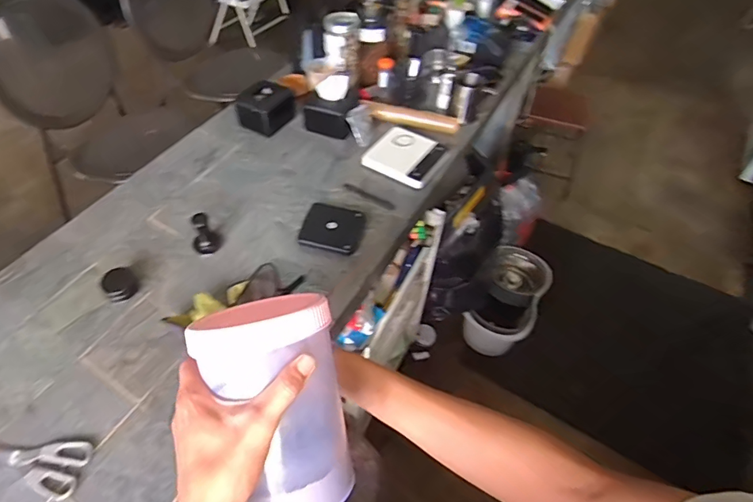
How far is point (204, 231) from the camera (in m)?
0.91
